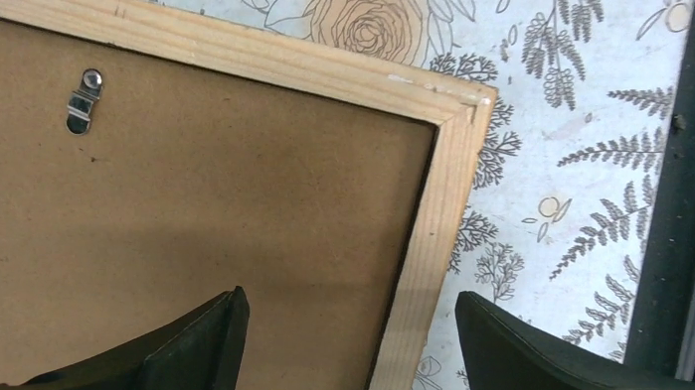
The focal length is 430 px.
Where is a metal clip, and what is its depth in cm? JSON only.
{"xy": [85, 98], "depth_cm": 14.2}
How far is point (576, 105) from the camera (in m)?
0.148
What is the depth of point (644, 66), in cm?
14.4
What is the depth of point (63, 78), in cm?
14.3
